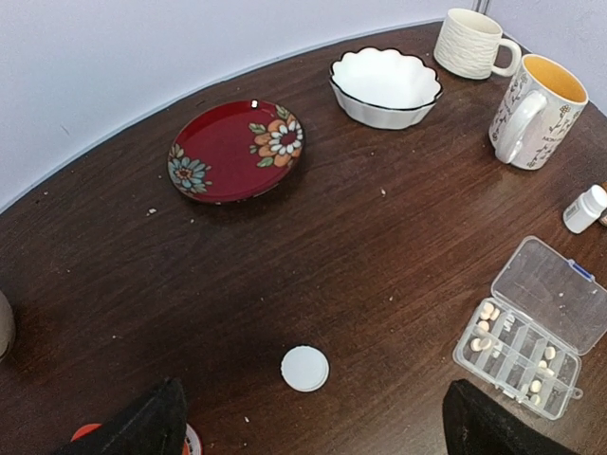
50 centimeters forward along the gripper axis — would that still leave it short of the white bowl at pixel column 386, row 89?

no

Robot, how far forward along the tool axis is the box at pixel column 551, row 303 from your fingertips in cm? Number only.

12.7

how far sideways is the cap at pixel column 304, row 369 from the tool tip
I need it in cm.

0.7 to the left

How far left or right should I steer the arm to line up with the small white bottle at pixel column 589, row 206 in cm?

29.8 to the right

